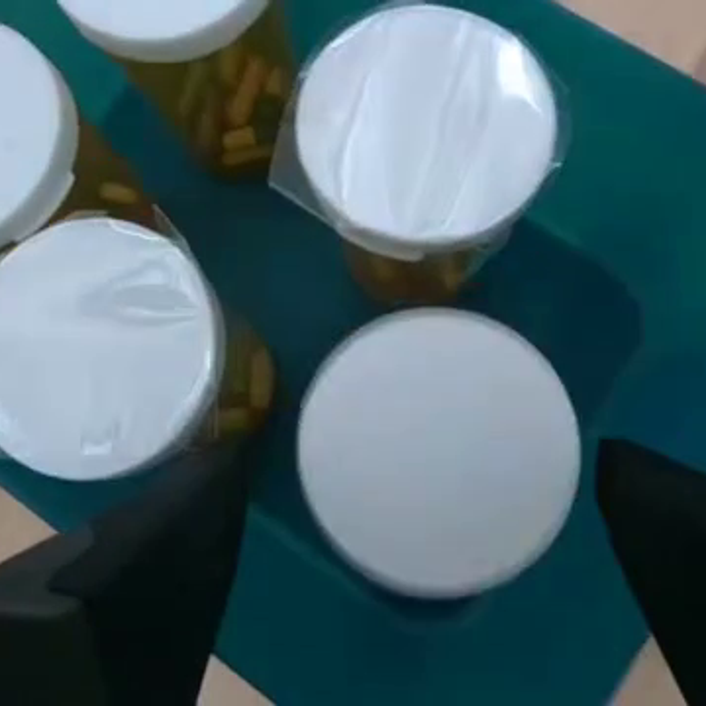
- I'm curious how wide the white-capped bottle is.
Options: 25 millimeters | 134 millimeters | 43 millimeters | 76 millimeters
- 43 millimeters
